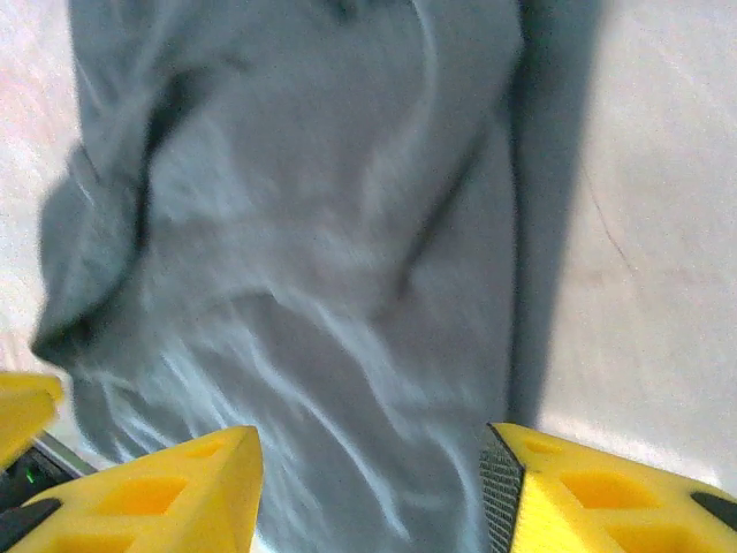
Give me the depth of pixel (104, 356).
about 25.9 cm

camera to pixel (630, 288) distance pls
about 14.4 cm

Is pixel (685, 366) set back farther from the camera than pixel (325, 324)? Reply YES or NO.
NO

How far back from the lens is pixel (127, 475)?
about 7.1 cm

